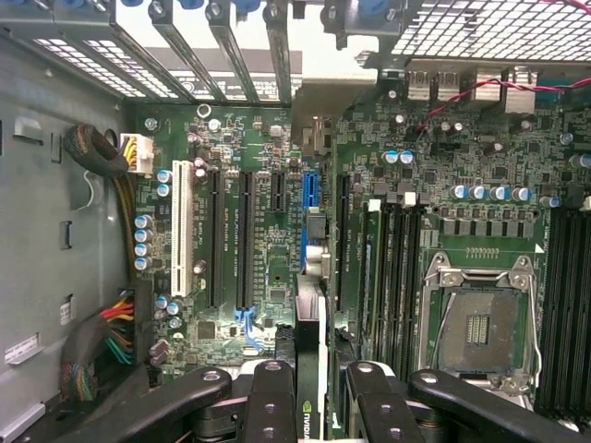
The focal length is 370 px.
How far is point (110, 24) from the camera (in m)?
0.128
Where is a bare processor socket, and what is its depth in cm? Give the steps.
Location: (476, 324)
Edges: (478, 373), (483, 288)
Apparent size = sqrt((483 - 478)**2 + (373 - 288)**2) = 85 px
Physical size ~ 5.8 cm
Depth = focal length * physical size / apparent size = 370 * 5.8 / 85 = 25.2 cm
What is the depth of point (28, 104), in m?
0.154
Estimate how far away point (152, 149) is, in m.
0.235
